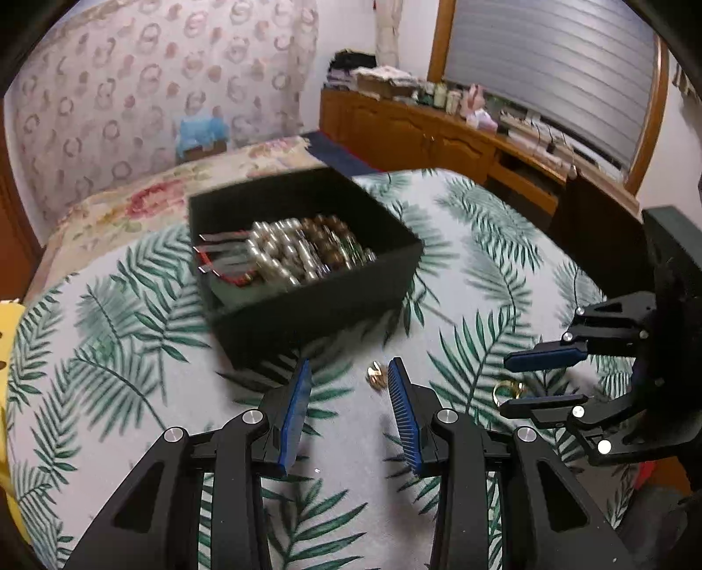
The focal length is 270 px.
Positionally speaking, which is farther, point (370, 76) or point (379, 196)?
point (370, 76)

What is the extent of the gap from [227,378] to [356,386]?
7.8 centimetres

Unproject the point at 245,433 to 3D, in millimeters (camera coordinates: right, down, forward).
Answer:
(-31, 40, 68)

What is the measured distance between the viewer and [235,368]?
146 millimetres

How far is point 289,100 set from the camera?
63.40 inches

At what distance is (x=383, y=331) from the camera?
0.595ft

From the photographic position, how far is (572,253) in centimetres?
60.2

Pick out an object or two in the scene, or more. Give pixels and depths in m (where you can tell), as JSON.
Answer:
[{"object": "red cord", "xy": [237, 281]}, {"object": "black box", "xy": [316, 303], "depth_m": 0.139}, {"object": "ring", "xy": [509, 390]}]

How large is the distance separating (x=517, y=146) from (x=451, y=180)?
1.087 meters

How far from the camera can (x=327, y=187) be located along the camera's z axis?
0.225 m

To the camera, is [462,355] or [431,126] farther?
[431,126]

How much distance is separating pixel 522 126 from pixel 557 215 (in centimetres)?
94.4

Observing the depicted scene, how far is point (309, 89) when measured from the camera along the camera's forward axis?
5.438ft

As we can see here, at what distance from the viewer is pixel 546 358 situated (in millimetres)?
140

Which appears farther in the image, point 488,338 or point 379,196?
point 379,196

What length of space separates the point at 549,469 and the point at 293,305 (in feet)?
0.410

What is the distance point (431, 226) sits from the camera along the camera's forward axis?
10.80 inches

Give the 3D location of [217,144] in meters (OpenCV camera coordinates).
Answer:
(-0.896, -1.031, 1.435)
